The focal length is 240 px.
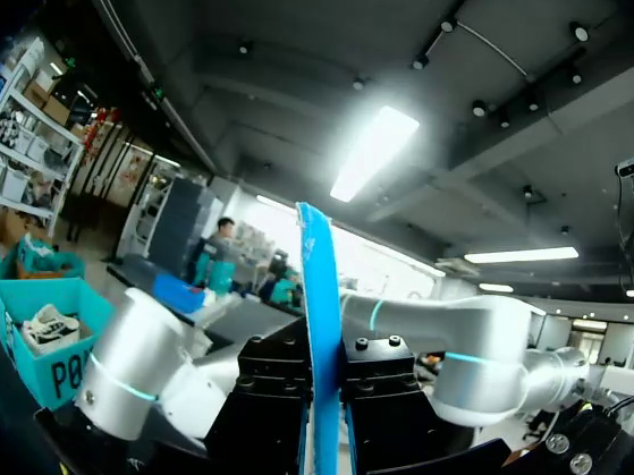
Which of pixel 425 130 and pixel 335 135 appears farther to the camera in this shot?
pixel 335 135

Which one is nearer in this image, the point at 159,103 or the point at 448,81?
the point at 448,81

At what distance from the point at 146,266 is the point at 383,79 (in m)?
2.56

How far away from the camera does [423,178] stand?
276.2 cm

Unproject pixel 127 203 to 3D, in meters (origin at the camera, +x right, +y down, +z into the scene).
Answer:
(-3.321, -0.566, 3.196)

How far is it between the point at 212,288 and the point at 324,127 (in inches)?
91.52

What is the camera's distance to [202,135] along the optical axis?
132.57 inches

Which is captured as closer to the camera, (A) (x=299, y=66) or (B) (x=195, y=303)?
(B) (x=195, y=303)

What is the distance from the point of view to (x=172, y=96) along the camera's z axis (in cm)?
246.7

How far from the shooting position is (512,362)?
196 mm

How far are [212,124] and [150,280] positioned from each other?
3047 mm

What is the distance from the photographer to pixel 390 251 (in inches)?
200.14

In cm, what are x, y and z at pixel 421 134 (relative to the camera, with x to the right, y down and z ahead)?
(116.6, -115.8, 233.5)

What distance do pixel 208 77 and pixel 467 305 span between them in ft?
10.97

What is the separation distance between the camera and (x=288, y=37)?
1722 millimetres

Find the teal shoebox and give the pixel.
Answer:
[35,339]

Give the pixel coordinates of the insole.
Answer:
(321,362)

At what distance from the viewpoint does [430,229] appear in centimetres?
431.9

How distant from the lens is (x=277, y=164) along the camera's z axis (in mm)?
4476
